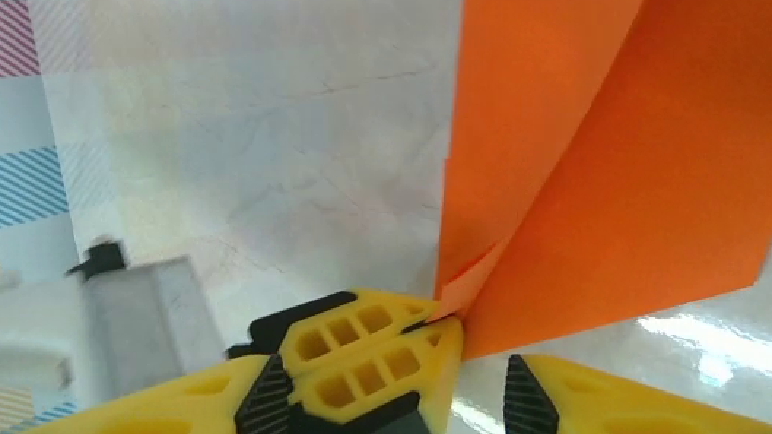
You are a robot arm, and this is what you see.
Depth aside, aligning with the paper at (626,107) needs a move of 6 centimeters to the right and 2 centimeters up.
The fingertips would draw level with the paper at (626,107) after a forward move of 7 centimeters.
